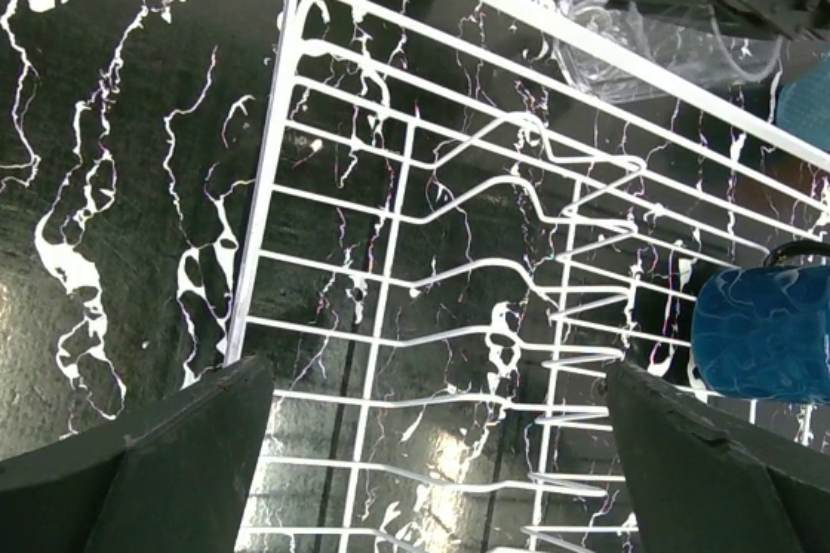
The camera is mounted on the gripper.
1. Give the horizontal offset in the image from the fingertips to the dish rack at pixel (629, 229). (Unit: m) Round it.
right: 0.12
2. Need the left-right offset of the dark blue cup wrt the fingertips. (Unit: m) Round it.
right: 0.19
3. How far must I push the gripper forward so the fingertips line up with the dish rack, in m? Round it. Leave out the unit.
0.20
